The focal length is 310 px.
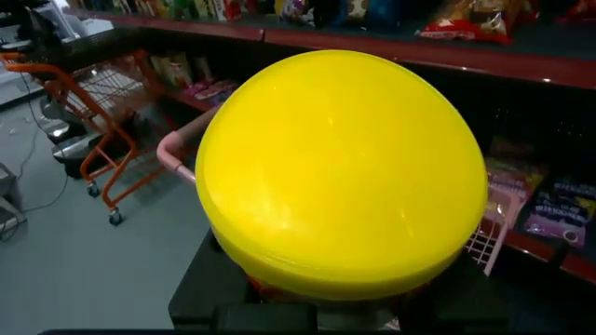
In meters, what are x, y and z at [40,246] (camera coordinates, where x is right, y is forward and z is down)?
(-1.450, 1.691, 0.431)

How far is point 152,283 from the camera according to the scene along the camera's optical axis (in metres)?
1.380

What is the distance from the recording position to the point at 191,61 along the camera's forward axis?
5.557ft

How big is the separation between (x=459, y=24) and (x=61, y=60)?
1610 millimetres

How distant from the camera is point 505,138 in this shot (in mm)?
883

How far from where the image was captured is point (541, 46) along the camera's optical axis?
516mm

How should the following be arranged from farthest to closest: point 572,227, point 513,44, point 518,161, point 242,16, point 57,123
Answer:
1. point 57,123
2. point 242,16
3. point 518,161
4. point 572,227
5. point 513,44

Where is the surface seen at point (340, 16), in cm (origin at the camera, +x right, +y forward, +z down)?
(10.6, 77.5, -39.1)

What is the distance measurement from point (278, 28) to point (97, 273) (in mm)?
1442

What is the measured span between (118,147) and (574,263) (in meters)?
2.236

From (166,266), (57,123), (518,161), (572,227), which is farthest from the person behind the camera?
(57,123)

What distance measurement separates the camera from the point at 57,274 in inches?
60.18

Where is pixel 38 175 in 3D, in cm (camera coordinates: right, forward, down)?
(-190.5, 220.6, 4.3)

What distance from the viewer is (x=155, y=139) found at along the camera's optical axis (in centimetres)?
217.6

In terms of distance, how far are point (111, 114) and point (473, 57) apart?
1.697 metres

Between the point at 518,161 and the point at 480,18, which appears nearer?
the point at 480,18

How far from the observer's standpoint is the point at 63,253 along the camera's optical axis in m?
1.616

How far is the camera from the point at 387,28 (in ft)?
2.321

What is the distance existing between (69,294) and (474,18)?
1.876 m

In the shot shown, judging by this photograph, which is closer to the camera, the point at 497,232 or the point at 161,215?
the point at 497,232

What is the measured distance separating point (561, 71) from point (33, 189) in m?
2.787

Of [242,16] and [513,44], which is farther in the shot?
[242,16]

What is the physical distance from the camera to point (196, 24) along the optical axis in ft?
3.731
